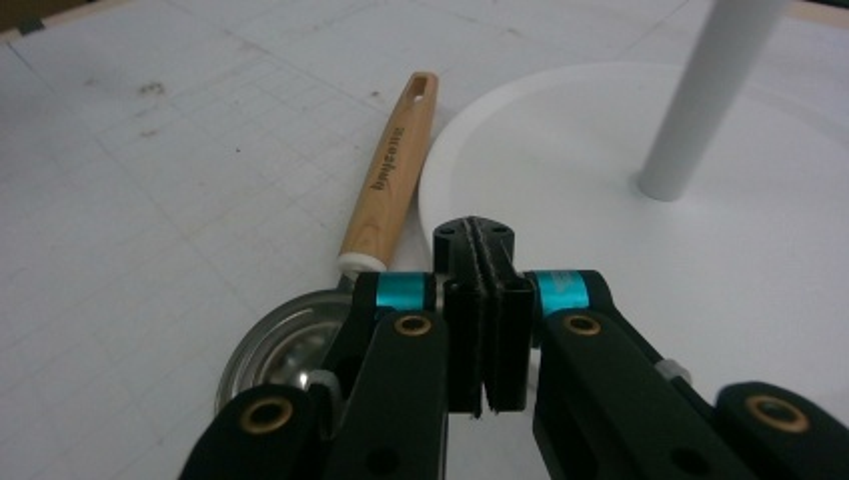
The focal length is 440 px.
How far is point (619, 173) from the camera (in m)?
0.194
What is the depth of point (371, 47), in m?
0.311
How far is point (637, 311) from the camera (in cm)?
15.0
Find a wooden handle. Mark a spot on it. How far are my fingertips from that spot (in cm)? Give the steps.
Where the fingertips would meet: pixel (458, 264), depth ≈ 11.2 cm
Wooden handle: pixel (375, 225), depth ≈ 17.5 cm
Ahead = object depth - fingertip depth = 17.5 - 11.2 = 6.3 cm
Right of the fingertips ≈ -2.8 cm
Down from the fingertips ≈ -1.2 cm
Total distance = sqrt(ahead^2 + right^2 + down^2) = sqrt(6.3^2 + (-2.8)^2 + (-1.2)^2) = 7.0 cm
